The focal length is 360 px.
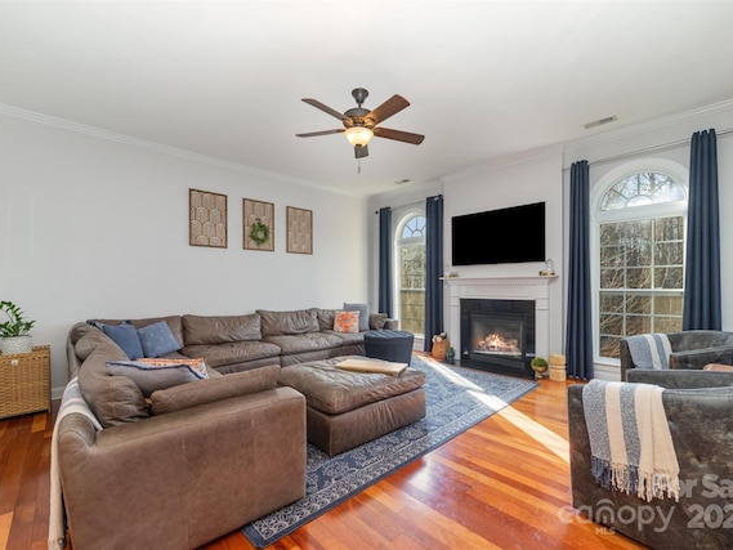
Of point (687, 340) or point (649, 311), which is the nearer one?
point (687, 340)

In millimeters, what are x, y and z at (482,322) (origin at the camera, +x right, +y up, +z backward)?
(1701, -696, -5167)

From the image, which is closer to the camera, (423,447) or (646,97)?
(423,447)

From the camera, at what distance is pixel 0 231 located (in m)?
3.49

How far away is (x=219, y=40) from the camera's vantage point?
2468mm

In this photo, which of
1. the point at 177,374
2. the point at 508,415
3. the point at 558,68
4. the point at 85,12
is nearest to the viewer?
the point at 177,374

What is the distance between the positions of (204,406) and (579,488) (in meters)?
1.95

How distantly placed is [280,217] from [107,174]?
221 centimetres

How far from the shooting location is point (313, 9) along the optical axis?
2.17 m

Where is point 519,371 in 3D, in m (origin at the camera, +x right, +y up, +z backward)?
(2.02, -1.27, -4.64)

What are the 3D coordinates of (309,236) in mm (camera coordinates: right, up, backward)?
(-934, 645, -5971)

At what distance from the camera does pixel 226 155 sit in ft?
15.4

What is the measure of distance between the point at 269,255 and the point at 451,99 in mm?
3432

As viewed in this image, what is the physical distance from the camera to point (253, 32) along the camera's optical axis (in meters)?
2.39

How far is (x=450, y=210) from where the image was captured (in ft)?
18.2

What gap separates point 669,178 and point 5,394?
22.1ft

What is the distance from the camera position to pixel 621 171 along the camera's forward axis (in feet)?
13.3

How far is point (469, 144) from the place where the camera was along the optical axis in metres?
4.33

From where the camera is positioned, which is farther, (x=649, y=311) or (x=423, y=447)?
(x=649, y=311)

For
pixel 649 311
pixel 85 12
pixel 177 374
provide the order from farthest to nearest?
pixel 649 311
pixel 85 12
pixel 177 374

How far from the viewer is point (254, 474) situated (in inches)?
70.0

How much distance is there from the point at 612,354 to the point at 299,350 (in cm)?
378

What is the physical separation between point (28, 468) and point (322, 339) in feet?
9.78
